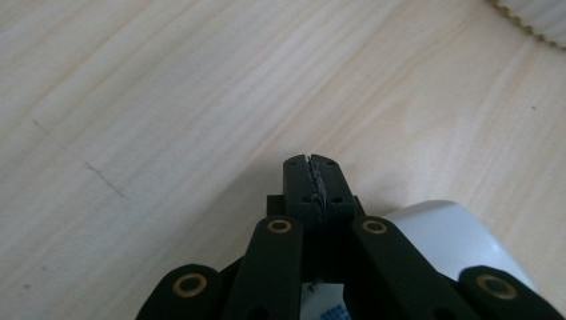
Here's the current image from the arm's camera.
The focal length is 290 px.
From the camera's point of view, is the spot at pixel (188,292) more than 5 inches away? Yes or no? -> No.
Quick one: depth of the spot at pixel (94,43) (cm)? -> 11.7 centimeters.
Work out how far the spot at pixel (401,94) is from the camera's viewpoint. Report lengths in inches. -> 5.2 inches.
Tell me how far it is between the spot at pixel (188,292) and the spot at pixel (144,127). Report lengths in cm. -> 7.9 centimeters.
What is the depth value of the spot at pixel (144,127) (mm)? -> 113 millimeters.
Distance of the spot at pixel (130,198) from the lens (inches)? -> 4.2 inches.
